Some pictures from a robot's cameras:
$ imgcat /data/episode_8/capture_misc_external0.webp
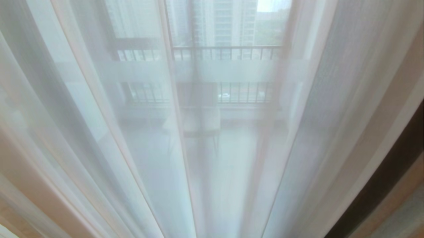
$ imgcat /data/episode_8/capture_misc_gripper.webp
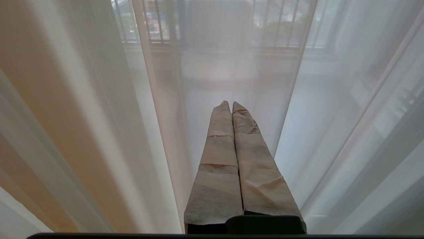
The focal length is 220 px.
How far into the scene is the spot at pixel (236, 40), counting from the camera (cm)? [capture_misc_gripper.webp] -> 28.5
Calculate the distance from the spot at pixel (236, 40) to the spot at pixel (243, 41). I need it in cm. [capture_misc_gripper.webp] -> 1.0
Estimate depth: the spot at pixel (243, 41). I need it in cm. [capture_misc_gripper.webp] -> 28.6
